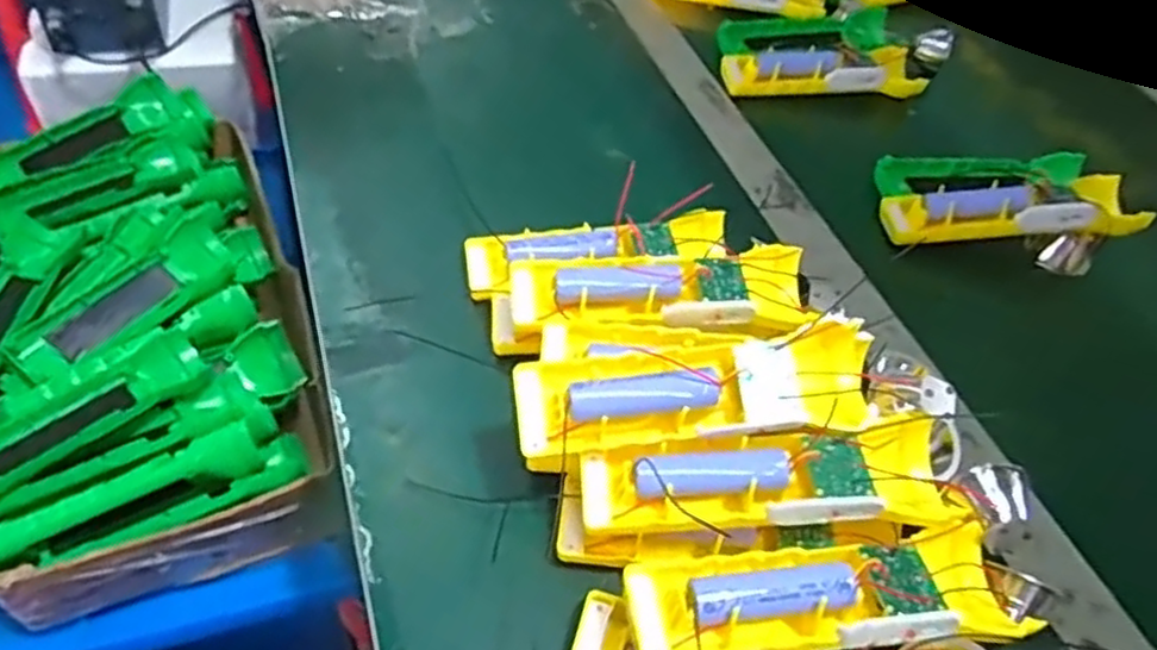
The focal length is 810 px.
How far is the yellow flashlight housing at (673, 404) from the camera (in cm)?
37.5
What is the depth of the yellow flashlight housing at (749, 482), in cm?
36.2
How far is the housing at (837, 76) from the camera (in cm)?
67.7
